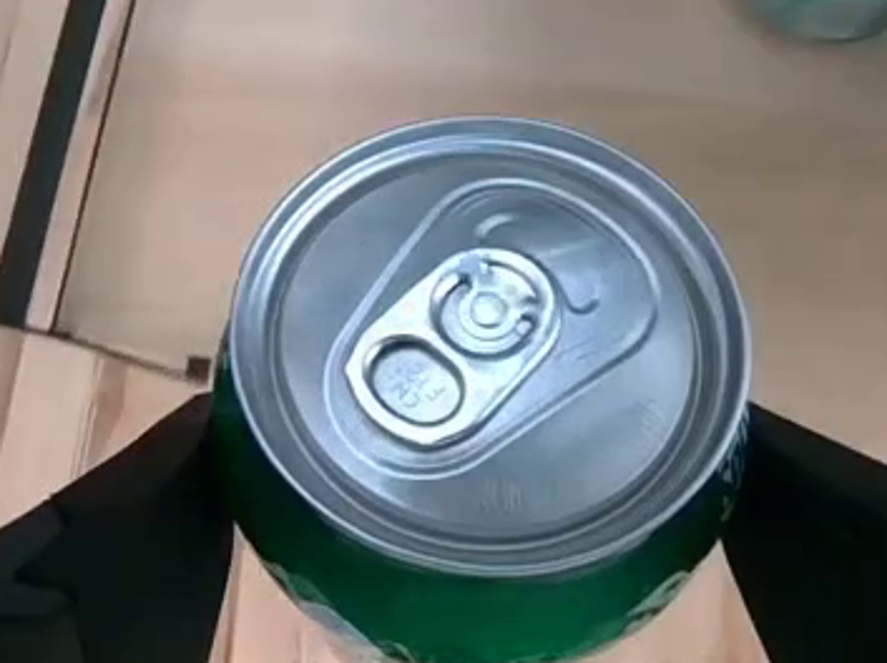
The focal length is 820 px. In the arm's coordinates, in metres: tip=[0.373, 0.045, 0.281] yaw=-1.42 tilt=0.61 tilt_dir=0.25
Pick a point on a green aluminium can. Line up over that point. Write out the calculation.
Green aluminium can: pixel (481, 403)
Going straight down, the gripper lands at: (493, 426)
Gap right in the picture ≈ -0.001 m
Gap up in the picture ≈ -0.001 m
Picture right, in the arm's axes = (cos(yaw), sin(yaw)) = (cos(-1.42), sin(-1.42)) = (0.150, -0.989)
Picture up, in the arm's axes = (-sin(yaw), cos(yaw)) = (0.989, 0.150)
Move = gap right × picture right + gap up × picture up = -0.001 × (0.150, -0.989) + (-0.001) × (0.989, 0.150) = (-0.001, 0.001) m
New position = tip + move = (0.373, 0.045) + (-0.001, 0.001) = (0.372, 0.046) m
Distance to move = √((-0.001)² + 0.001²) = 0.001 m
Already lined up (within 0.02 m)? 0.001 < 0.02, so yes
